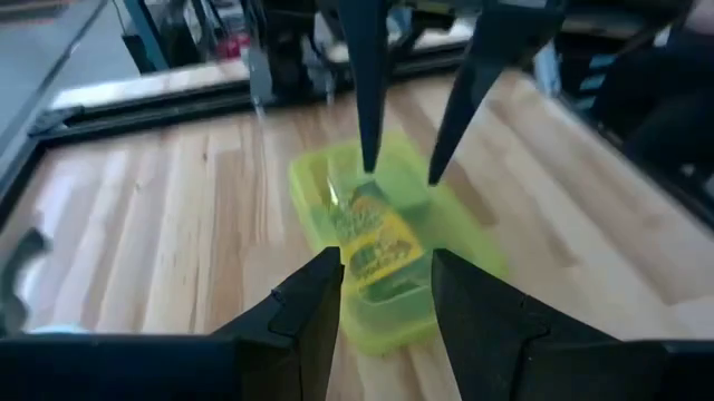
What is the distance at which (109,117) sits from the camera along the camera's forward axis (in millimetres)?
538

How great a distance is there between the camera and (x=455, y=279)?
0.085m

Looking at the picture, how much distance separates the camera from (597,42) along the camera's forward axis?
0.158m

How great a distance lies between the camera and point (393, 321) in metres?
0.296

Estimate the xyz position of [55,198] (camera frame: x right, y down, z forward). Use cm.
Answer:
(-37.7, -0.6, 44.3)

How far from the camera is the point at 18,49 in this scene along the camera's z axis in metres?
2.605

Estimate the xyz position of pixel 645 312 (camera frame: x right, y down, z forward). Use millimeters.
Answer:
(237, 90, 296)

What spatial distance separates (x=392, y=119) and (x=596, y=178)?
25.9 cm

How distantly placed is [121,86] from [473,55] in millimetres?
628

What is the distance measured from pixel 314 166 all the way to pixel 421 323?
18.3 cm

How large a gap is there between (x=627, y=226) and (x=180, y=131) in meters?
0.567

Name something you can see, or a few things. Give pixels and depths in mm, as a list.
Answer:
- case (384,295): 300 mm

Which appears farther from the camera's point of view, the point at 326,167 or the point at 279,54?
the point at 279,54

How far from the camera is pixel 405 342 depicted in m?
0.293

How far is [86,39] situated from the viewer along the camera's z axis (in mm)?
2656

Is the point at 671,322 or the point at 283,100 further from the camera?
the point at 283,100

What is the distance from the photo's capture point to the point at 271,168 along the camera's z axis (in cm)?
45.2

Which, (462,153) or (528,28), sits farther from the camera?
(462,153)
